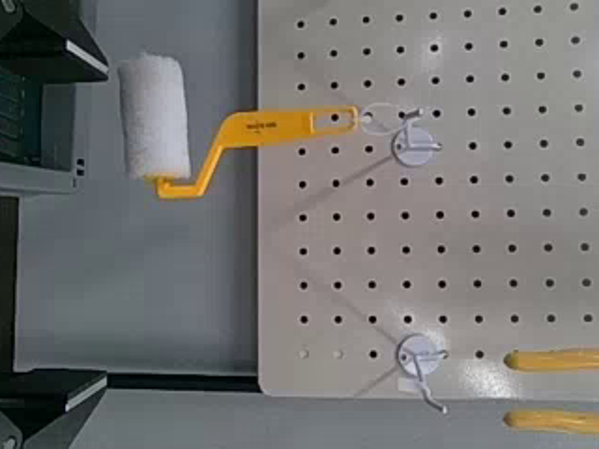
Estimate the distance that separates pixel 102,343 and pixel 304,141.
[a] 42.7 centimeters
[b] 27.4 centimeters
b

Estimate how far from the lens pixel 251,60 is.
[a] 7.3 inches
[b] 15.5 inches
b

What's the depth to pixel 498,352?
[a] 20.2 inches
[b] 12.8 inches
b

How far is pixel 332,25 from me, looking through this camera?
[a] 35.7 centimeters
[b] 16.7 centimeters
a

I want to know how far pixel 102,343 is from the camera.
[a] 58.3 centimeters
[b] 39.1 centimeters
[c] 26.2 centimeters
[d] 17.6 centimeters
b

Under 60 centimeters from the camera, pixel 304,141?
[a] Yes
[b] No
a

